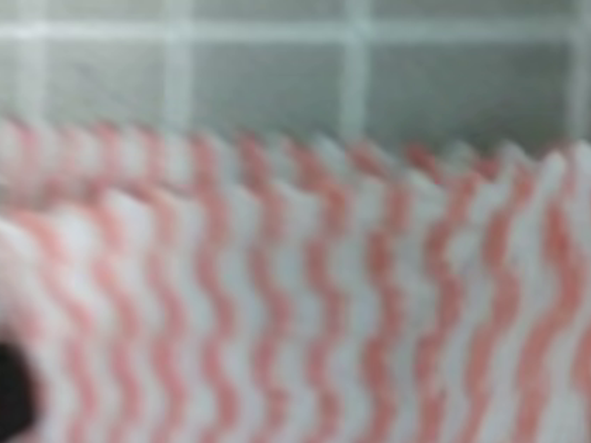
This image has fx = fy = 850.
Prompt: Which lies at the greater depth: the spot at 21,6 or the striped towel at 359,380? Tell me briefly.
Response: the spot at 21,6

Prompt: How far off is the spot at 87,94 from whoever took this picture? Tell me briefly.
Response: 22.8 cm.

Prompt: Which is closer to the camera if you compare the spot at 296,426 and the spot at 55,431? Tell me briefly.
Response: It's the spot at 296,426.

Prompt: I'm trying to figure out if the spot at 38,429 or the spot at 511,168 is closer to the camera. Which? Tell me briefly.
Response: The spot at 511,168 is closest.

Prompt: Say the depth of the spot at 338,265. Tell me briefly.
Response: 17.4 cm or so.

Prompt: So how far is the spot at 21,6 from the striped towel at 359,380? Tell me briefly.
Response: My estimate is 14.4 cm.

Prompt: How far would I have to move to get from the spot at 38,429 to the spot at 296,426 in a straight line? Tell me briefly.
Response: About 8.0 cm.

